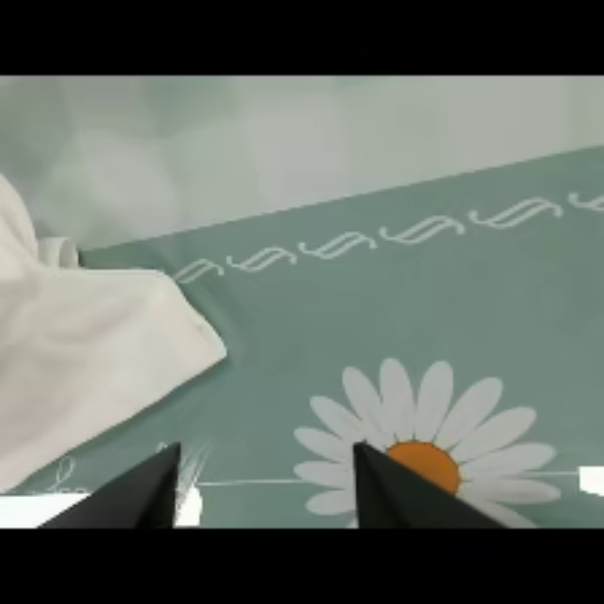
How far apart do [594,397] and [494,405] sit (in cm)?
4.0

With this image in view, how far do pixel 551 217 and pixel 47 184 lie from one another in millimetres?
228

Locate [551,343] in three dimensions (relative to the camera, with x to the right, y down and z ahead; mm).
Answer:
(123, 3, 263)

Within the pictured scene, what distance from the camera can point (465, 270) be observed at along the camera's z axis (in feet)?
0.853

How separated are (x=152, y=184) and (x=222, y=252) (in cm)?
4.5

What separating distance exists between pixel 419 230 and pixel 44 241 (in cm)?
18.5

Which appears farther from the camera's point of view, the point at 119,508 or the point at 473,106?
the point at 473,106

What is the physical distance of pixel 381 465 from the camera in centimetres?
17.4

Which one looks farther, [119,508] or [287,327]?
[287,327]

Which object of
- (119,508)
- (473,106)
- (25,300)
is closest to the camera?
(119,508)

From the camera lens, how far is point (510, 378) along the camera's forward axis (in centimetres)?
27.5

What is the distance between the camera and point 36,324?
1.095ft

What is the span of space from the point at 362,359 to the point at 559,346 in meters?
0.084

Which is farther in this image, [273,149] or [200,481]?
[200,481]

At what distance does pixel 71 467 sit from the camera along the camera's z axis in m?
0.374

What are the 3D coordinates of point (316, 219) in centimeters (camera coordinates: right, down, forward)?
(2.4, -5.1, 27.0)

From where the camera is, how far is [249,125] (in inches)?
10.32

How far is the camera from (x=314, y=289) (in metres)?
0.283

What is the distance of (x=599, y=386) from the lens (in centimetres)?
26.5

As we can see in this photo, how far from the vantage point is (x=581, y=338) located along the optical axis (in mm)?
259

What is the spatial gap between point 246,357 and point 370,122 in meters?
0.125

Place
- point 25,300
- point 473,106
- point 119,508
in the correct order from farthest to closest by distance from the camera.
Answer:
point 25,300 > point 473,106 > point 119,508

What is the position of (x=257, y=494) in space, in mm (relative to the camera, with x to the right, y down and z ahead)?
(-2, 88, 343)
